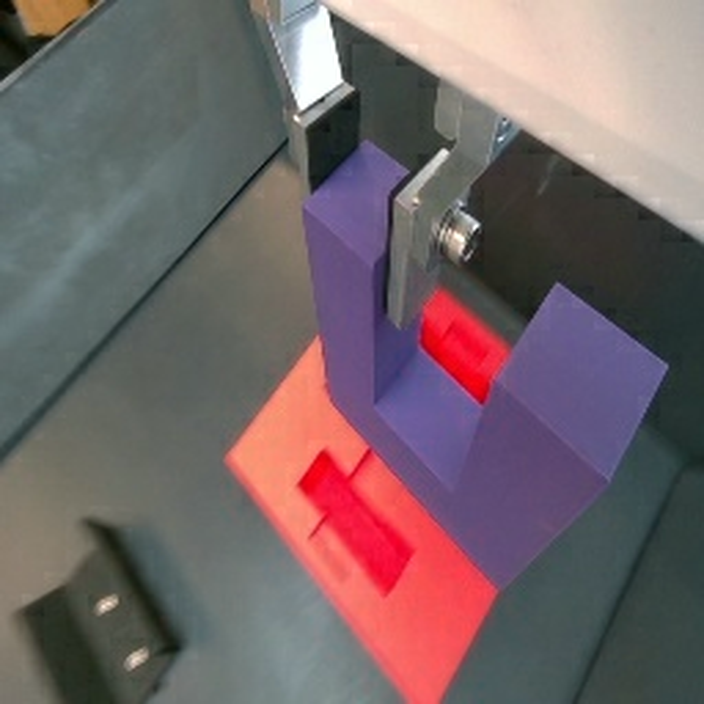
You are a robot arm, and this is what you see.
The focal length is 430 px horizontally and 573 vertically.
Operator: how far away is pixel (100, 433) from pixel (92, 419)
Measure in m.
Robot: Roughly 0.018 meters in a straight line.
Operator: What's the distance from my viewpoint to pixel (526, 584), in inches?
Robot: Its depth is about 15.1 inches.
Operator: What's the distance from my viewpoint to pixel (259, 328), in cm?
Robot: Approximately 49.6 centimeters.
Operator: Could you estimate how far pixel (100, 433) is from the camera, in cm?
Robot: 47.1 centimeters.
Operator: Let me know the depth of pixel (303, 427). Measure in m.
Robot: Depth: 0.396 meters.
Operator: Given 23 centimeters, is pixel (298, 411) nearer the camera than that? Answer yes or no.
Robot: No
